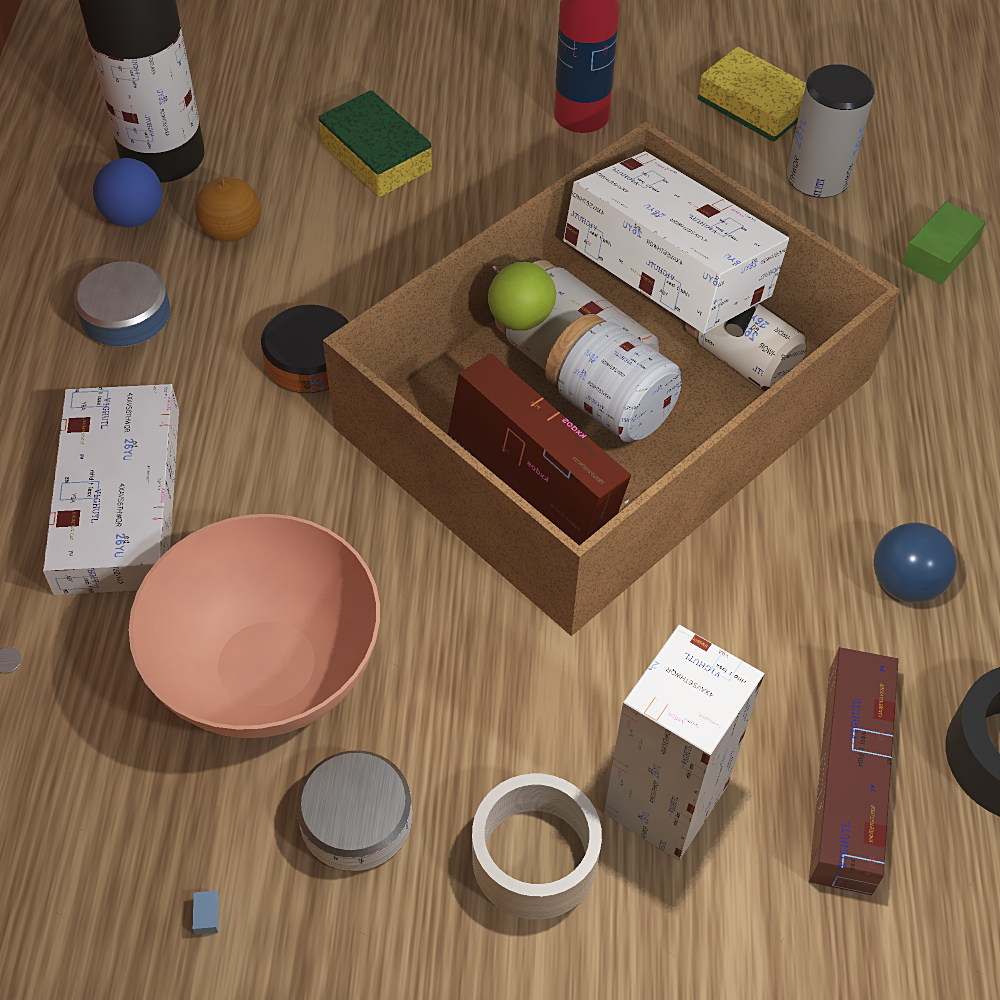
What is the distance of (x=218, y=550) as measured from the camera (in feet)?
3.93

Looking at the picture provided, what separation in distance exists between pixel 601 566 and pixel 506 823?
0.695ft

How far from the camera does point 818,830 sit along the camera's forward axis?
43.01 inches

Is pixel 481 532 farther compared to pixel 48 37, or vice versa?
pixel 48 37

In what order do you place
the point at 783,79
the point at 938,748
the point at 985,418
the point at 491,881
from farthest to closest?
the point at 783,79 → the point at 985,418 → the point at 938,748 → the point at 491,881

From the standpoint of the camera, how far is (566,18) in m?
1.47

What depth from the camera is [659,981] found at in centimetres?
105.2

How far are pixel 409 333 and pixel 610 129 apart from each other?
1.339 ft

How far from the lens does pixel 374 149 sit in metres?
1.50

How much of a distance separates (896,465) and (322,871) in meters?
0.62

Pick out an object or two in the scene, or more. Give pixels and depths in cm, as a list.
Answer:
- box (535, 449): 119.9 cm
- bowl (255, 625): 121.2 cm

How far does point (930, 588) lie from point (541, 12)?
2.803ft

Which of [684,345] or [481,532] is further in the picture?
[684,345]

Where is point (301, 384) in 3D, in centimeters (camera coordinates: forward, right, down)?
(134.5, -18.1, -10.5)

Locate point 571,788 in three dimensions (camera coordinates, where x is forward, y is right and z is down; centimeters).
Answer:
(108.5, 5.3, 21.2)

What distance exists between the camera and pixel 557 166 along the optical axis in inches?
60.63

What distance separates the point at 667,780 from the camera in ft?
3.34

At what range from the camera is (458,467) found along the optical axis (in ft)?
3.89
